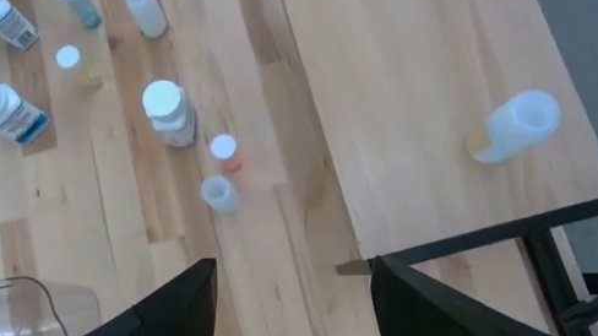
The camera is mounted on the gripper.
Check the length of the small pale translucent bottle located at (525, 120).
~6.6 cm
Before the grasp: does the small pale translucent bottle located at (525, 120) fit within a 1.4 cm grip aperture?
no
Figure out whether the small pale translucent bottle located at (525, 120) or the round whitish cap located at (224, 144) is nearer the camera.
the small pale translucent bottle
